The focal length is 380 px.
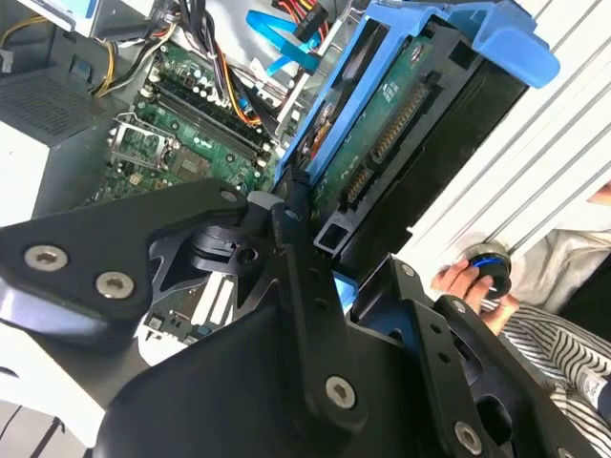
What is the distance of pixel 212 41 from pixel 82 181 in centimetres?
23.2

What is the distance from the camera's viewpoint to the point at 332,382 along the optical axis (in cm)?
6.7

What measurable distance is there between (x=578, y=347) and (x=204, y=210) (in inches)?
32.06

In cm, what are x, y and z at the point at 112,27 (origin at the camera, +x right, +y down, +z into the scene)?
(-15.2, -15.8, 29.6)

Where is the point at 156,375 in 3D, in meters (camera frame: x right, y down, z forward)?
(-0.024, 0.024, 0.061)

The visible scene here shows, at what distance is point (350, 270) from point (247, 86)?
301 mm

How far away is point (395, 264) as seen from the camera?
0.126m

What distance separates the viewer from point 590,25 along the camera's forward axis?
0.385m

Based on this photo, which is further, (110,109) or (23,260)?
(110,109)

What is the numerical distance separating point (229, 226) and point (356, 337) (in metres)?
0.047

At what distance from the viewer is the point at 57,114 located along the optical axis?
0.362 m

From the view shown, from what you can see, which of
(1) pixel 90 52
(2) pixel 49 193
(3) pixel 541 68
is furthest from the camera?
(1) pixel 90 52

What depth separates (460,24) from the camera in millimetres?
107

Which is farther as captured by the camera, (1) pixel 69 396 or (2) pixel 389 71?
(2) pixel 389 71

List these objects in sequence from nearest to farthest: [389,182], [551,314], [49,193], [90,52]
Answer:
[389,182] < [49,193] < [90,52] < [551,314]

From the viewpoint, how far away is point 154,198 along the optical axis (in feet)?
0.313

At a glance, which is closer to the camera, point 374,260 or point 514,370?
point 514,370

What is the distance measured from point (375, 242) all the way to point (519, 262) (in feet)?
2.407

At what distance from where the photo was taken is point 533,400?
0.091 metres

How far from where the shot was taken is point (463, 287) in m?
0.502

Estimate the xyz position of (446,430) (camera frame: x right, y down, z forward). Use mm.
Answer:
(26, 37, 68)

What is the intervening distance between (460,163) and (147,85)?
0.393 metres

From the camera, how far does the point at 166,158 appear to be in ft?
1.549
